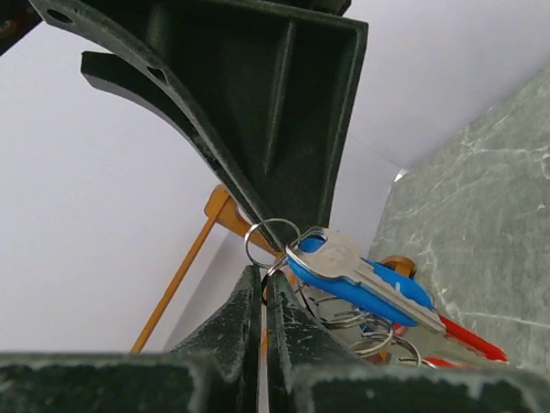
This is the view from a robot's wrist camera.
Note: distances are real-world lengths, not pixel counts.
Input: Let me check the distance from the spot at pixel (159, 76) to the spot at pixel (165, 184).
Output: Close to 61.5 centimetres.
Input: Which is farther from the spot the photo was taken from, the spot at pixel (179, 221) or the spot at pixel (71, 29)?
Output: I'd go with the spot at pixel (179, 221).
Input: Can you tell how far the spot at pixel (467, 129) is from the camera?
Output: 73.9 centimetres from the camera.
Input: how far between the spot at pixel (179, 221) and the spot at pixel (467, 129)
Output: It's about 51.1 centimetres.
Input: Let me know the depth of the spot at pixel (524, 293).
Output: Roughly 41.2 centimetres.
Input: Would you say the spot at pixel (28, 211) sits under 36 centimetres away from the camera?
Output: No.
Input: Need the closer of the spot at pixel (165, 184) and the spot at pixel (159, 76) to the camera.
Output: The spot at pixel (159, 76), it seems.
